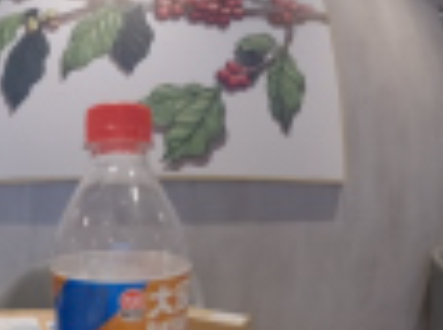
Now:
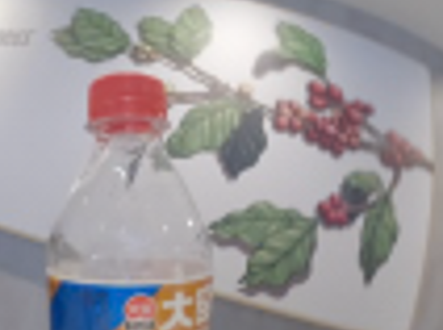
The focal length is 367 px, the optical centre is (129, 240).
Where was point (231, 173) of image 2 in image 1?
[128, 68]
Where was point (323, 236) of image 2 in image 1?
[229, 100]
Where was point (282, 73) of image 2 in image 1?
out of view
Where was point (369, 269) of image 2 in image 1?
[285, 120]
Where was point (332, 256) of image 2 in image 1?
[243, 116]
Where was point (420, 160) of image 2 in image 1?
[311, 15]
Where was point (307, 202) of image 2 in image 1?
[205, 74]
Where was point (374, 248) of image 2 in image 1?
[283, 101]
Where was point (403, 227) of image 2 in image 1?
[308, 76]
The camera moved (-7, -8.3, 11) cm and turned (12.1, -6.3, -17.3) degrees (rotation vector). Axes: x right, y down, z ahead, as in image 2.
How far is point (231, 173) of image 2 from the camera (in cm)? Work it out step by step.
In image 1: (128, 68)
Lens distortion: too large to triangulate
Depth: about 119.4 cm
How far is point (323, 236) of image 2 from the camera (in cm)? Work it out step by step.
In image 1: (229, 100)
Lens distortion: too large to triangulate
Depth: about 111.8 cm
